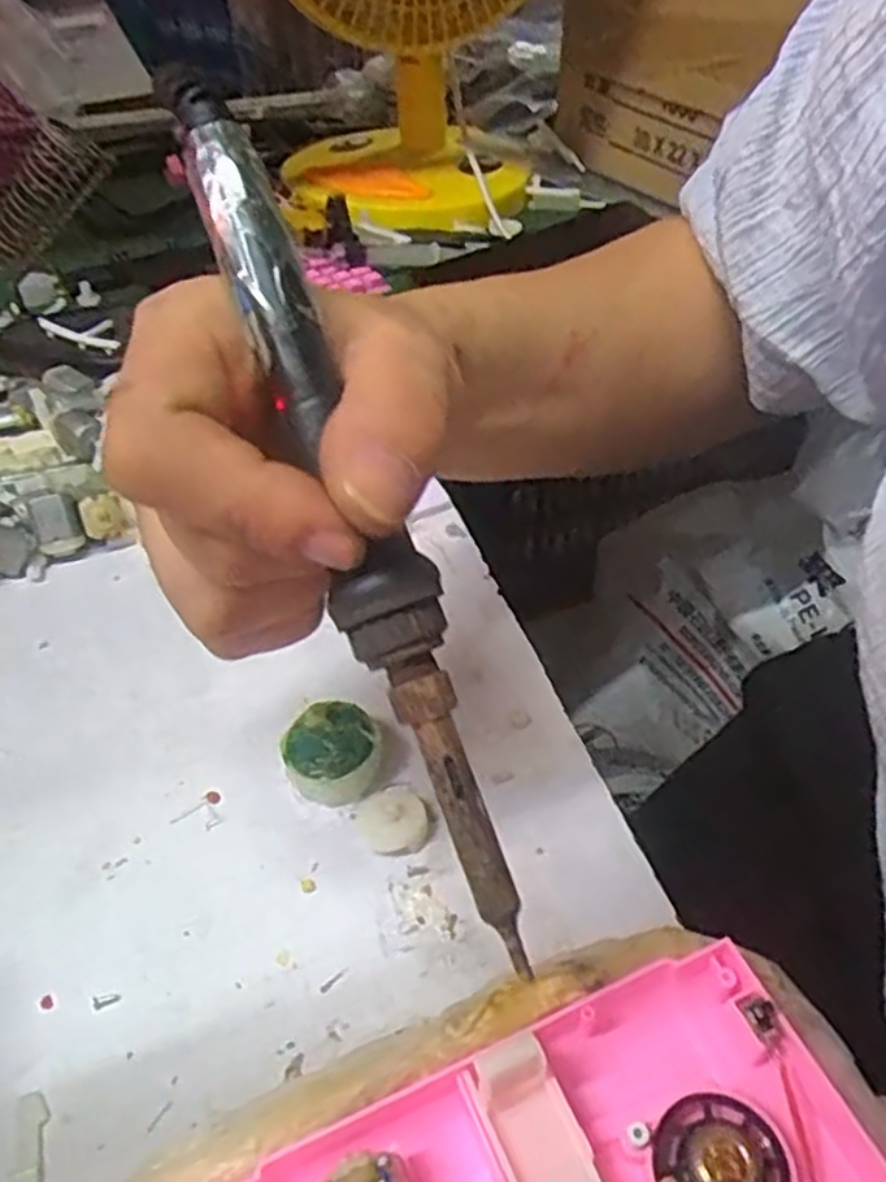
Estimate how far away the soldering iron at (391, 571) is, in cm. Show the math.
Edges: (233, 121), (519, 974)
Physical size across the line of sight ≈ 17.7 cm
Size in the image = √((519 - 233)² + (974 - 121)²) = 900 px
Focal length ≈ 880 px
Depth = focal length · physical size / size in the image = 880 · 17.7 / 900 = 17.3 cm
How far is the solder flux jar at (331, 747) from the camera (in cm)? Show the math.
Edges: (330, 699), (330, 808)
Physical size across the line of sight ≈ 3.7 cm
Size in the image = 808 - 699 = 109 px
Depth = focal length · physical size / size in the image = 880 · 3.7 / 109 = 29.9 cm
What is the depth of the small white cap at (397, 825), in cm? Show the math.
Edges: (354, 820), (431, 820)
Physical size across the line of sight ≈ 2.5 cm
Size in the image = 431 - 354 = 77 px
Depth = focal length · physical size / size in the image = 880 · 2.5 / 77 = 28.6 cm
